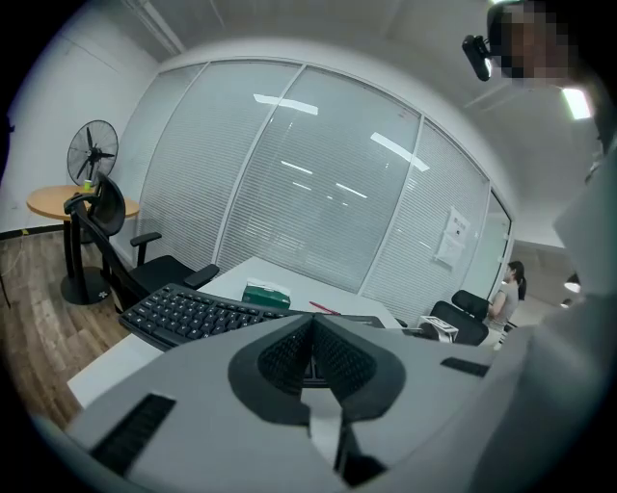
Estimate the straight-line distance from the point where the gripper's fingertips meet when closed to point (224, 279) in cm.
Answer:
58.8

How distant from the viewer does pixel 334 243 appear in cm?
95.8

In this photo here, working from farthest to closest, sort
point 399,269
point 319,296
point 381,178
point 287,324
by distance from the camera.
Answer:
point 399,269, point 381,178, point 319,296, point 287,324

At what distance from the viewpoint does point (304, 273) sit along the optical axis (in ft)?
3.23

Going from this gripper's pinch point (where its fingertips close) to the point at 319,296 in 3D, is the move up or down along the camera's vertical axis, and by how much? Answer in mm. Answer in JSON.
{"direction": "down", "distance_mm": 228}

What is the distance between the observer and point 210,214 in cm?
92.8

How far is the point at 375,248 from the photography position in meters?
0.97

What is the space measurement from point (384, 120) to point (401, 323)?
1.53 meters

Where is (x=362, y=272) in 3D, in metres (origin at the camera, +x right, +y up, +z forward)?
(0.368, -0.200, 0.990)

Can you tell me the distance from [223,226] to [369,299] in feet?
3.85

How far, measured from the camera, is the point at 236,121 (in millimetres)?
824

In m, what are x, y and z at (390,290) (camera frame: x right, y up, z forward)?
(0.623, -0.352, 1.013)

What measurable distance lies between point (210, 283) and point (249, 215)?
0.57 m

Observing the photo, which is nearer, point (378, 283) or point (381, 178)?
point (381, 178)

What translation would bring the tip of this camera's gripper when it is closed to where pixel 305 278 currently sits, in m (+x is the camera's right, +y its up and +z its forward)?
(-0.040, -0.168, 0.820)

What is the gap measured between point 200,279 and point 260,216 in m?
0.53

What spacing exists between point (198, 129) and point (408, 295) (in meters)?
2.18

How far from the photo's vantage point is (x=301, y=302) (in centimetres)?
63.9

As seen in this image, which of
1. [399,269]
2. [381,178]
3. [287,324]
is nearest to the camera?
[287,324]

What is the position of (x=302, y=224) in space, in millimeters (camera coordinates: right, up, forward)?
(-51, 131, 941)

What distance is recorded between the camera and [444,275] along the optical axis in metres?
1.01

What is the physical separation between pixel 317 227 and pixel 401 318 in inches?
41.38

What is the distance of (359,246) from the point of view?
96.3 cm

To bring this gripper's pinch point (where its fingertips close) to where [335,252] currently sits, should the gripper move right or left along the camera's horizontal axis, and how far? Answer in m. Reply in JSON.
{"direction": "right", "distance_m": 0.166}

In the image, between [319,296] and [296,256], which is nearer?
[319,296]

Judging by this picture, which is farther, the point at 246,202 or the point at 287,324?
the point at 246,202

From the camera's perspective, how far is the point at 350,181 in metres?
0.90
